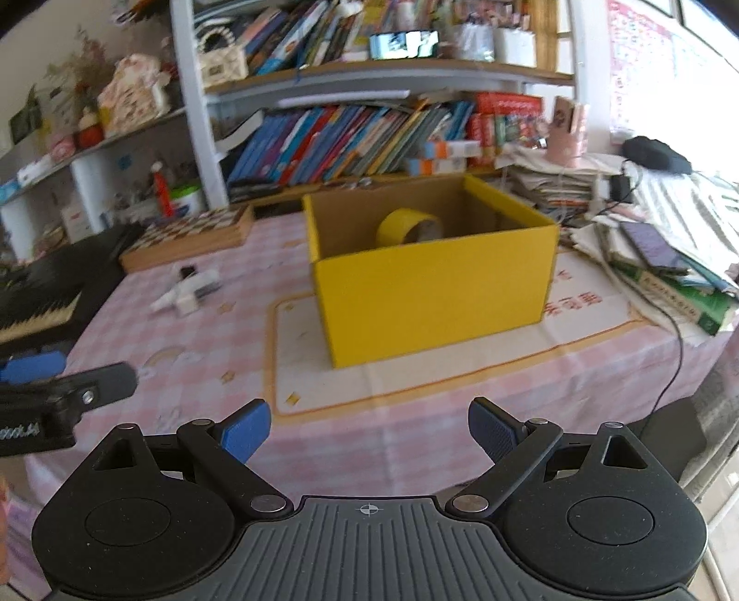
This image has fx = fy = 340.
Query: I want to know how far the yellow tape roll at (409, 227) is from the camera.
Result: 41.7 centimeters.
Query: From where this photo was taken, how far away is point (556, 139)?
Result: 63.2 centimeters.
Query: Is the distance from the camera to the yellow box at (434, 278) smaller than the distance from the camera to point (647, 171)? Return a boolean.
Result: True
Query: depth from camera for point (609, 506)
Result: 4.7 centimeters.
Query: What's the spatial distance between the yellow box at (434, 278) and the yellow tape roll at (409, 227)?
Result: 14.5 centimeters.
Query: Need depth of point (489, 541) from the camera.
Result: 4.5 centimeters.
